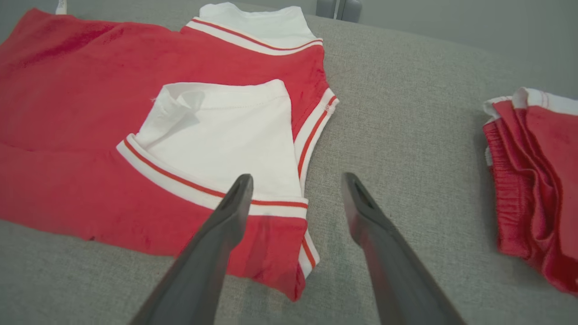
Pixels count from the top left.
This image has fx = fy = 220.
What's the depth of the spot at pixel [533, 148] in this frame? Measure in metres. Roughly 0.156m from the viewpoint.
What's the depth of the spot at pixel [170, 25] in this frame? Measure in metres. Roughly 0.276m from the viewpoint.
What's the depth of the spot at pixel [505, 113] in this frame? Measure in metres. Roughly 0.179m from the viewpoint.
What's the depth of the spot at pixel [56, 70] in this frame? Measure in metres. Roughly 0.226m from the viewpoint.
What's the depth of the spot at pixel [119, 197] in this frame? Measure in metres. Roughly 0.161m from the viewpoint.
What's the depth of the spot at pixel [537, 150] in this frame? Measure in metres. Roughly 0.153m from the viewpoint.
